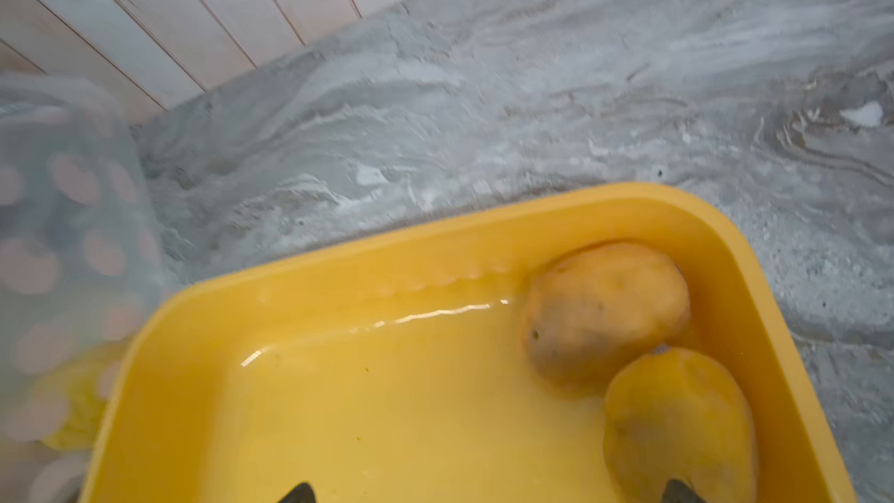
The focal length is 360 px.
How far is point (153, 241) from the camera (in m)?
0.384
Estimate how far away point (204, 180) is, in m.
0.398
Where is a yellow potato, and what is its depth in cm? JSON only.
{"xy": [677, 412], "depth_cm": 14.2}
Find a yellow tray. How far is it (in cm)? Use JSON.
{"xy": [336, 367], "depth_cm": 26.5}
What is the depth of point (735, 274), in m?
0.161
